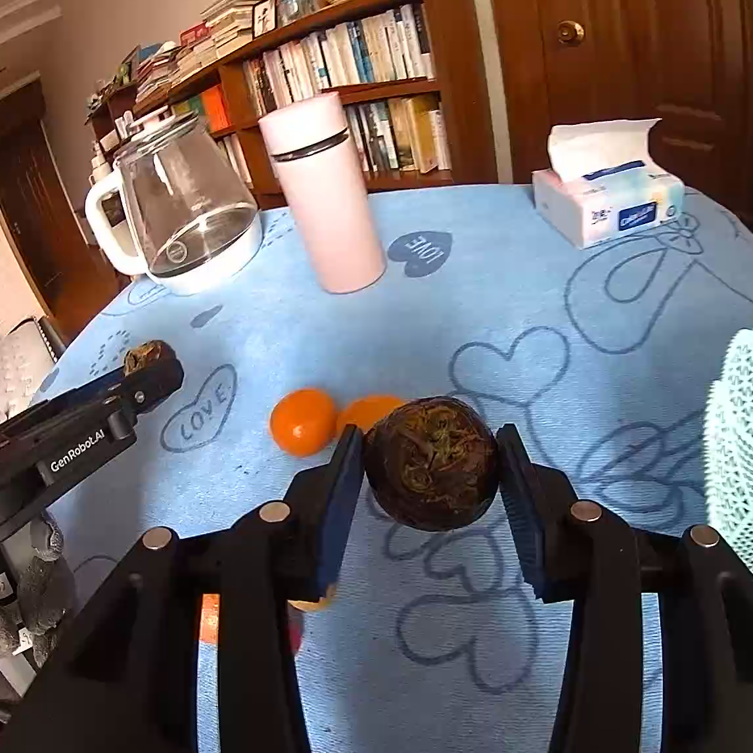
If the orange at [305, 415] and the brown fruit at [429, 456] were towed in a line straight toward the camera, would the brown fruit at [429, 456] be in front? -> Yes
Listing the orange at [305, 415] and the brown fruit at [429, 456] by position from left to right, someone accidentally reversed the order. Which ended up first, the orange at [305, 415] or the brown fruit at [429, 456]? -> The brown fruit
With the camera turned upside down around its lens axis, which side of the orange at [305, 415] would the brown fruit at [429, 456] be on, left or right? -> Left
